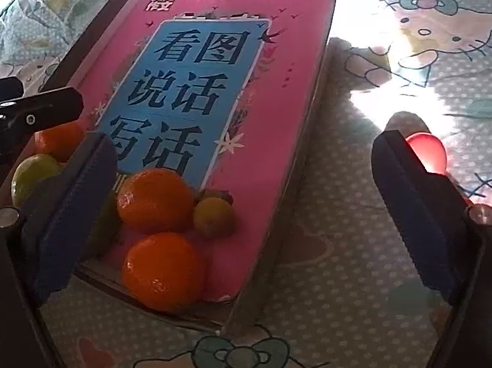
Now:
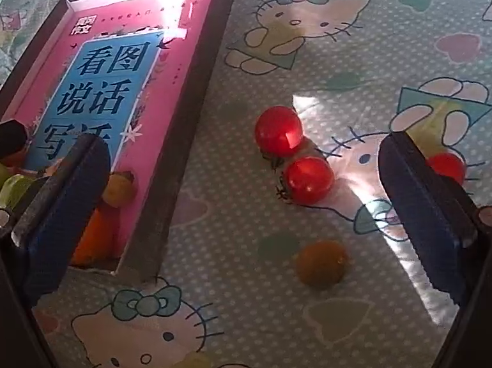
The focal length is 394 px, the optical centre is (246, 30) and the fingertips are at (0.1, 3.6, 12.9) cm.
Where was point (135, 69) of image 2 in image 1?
[231, 63]
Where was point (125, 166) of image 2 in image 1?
[221, 184]
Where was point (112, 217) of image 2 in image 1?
[204, 250]
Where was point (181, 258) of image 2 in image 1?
[291, 306]
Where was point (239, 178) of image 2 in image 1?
[367, 214]
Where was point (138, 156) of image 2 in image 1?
[239, 174]
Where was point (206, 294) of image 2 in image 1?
[322, 351]
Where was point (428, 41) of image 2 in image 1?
out of view
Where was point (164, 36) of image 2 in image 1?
[268, 27]
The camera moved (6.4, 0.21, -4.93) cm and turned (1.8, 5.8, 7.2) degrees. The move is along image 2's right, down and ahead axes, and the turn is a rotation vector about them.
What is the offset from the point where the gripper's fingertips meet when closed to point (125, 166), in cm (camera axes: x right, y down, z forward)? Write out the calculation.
In image 1: (221, 184)
Lens distortion: too large to triangulate
Depth ≈ 27.0 cm
Right of the camera ≈ -9.0 cm
Down from the camera ≈ 10.1 cm
Offset = (right, down, depth) − fingertips = (-9.0, 10.1, 27.0) − (0.1, 3.6, 12.9) = (-9.1, 6.5, 14.1) cm
Between the fingers? no
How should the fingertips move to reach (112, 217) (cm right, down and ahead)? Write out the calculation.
In image 1: (204, 250)
Lens distortion: too large to triangulate
Depth ≈ 23.5 cm
Right of the camera ≈ -9.1 cm
Down from the camera ≈ 12.8 cm
Offset = (right, down, depth) − fingertips = (-9.1, 12.8, 23.5) − (0.1, 3.6, 12.9) = (-9.2, 9.2, 10.6) cm
Between the fingers? no
